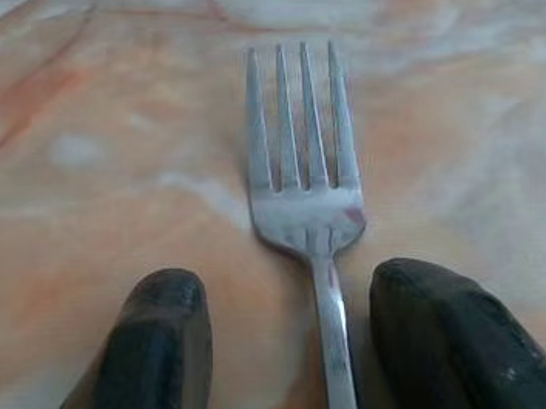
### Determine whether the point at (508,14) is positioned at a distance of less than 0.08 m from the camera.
No.

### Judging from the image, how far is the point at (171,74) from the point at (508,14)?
95 mm.

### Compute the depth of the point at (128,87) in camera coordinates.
159 mm.

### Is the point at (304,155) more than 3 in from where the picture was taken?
Yes.

